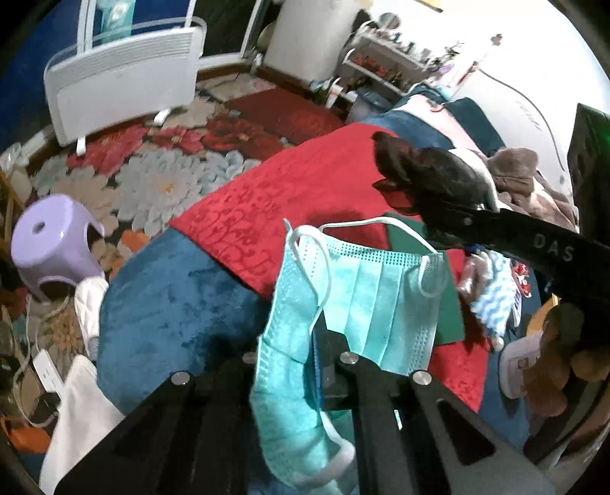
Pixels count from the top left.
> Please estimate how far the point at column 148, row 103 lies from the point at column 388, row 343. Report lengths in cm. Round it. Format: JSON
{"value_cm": 127}
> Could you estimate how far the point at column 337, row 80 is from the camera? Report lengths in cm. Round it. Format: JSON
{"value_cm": 138}
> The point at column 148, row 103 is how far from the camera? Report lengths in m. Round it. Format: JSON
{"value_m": 0.75}
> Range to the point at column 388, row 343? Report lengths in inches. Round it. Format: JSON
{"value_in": 5}
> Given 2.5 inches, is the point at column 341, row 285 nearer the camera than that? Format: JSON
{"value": false}
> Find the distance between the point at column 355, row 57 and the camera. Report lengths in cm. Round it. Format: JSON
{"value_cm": 117}
